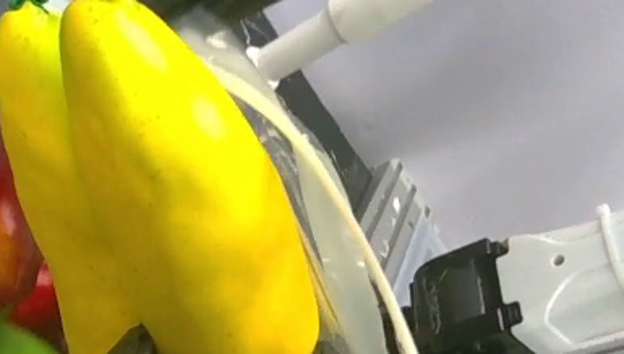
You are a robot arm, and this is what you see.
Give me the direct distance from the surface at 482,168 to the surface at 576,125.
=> 3.8 inches
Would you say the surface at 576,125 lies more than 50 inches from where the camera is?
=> no
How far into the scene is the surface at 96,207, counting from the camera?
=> 4.5 inches
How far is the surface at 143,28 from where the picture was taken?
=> 4.1 inches
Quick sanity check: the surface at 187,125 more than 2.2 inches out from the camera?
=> yes
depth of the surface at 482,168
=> 29.3 inches
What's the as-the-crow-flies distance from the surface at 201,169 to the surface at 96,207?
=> 0.9 inches
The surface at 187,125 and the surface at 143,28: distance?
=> 0.6 inches
